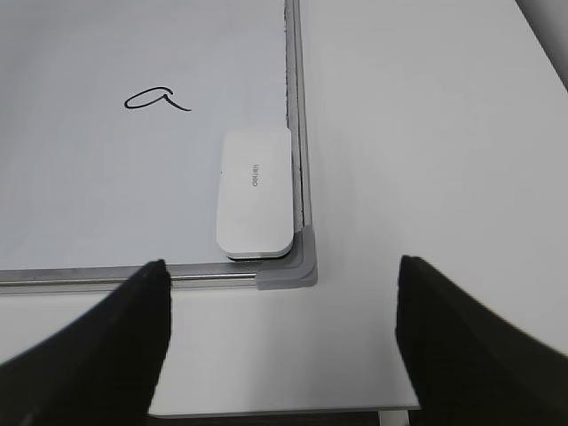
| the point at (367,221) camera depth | 38 cm |
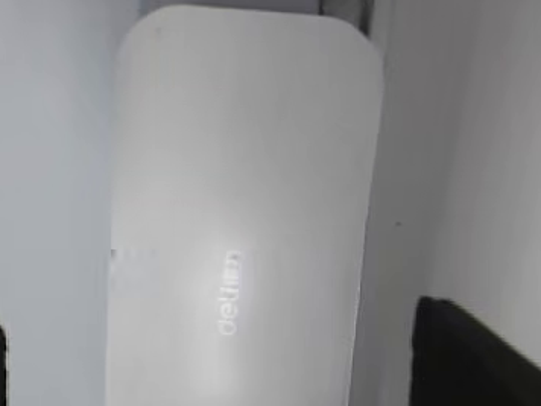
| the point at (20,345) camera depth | 23 cm |
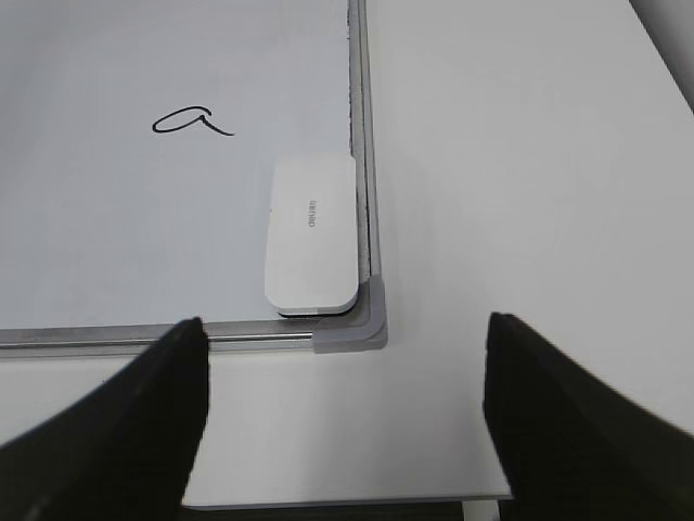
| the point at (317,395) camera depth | 34 cm |
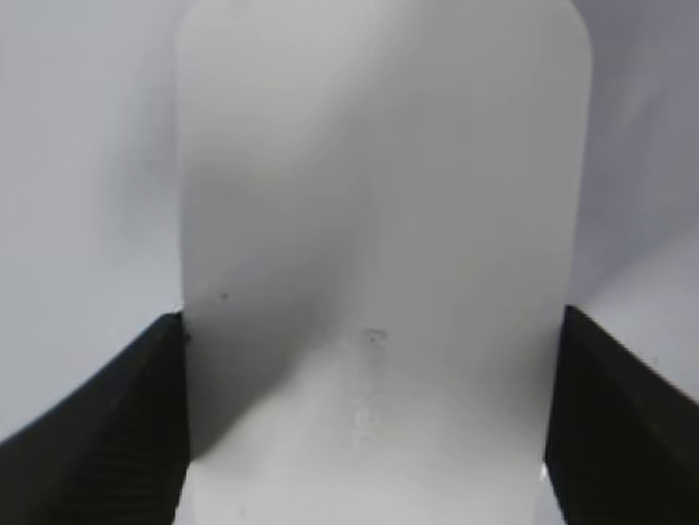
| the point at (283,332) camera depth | 11 cm |
